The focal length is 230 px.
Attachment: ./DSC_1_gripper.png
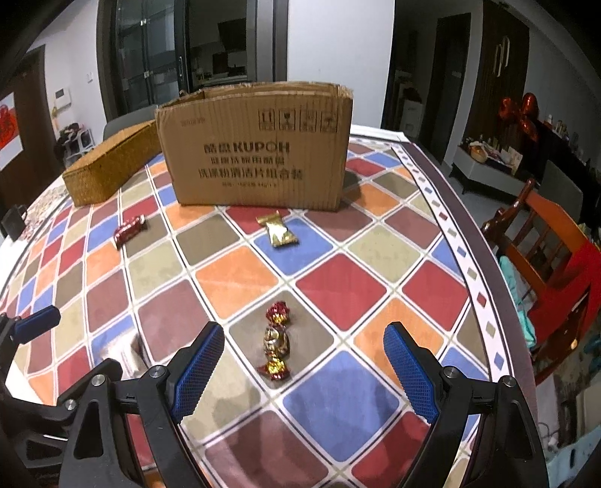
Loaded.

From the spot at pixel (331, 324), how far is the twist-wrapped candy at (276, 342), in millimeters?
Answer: about 53mm
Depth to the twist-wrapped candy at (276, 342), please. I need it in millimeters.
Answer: about 163mm
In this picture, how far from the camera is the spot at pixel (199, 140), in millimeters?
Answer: about 227mm
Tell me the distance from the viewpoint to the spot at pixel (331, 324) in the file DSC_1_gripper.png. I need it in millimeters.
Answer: about 193mm
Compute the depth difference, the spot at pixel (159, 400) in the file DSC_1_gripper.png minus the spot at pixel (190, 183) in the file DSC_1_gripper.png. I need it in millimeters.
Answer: about -221mm
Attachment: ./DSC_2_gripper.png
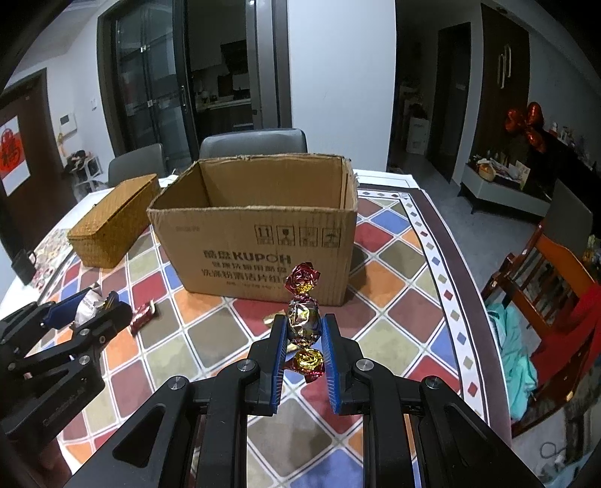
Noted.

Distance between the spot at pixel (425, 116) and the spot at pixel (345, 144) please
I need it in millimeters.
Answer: about 2550mm
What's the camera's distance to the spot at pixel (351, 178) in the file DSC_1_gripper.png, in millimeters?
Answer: about 365mm
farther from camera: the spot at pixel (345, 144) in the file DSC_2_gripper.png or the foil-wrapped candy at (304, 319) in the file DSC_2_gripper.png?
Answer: the spot at pixel (345, 144) in the file DSC_2_gripper.png
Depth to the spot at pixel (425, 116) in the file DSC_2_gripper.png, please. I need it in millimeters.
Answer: about 2654mm
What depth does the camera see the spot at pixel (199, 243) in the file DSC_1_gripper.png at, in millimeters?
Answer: about 256mm
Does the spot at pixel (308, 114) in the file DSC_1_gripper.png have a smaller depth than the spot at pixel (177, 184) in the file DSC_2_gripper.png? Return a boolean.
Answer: true
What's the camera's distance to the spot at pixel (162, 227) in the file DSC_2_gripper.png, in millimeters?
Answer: about 230mm
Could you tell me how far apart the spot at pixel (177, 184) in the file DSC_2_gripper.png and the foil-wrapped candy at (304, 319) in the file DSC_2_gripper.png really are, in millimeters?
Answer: about 271mm
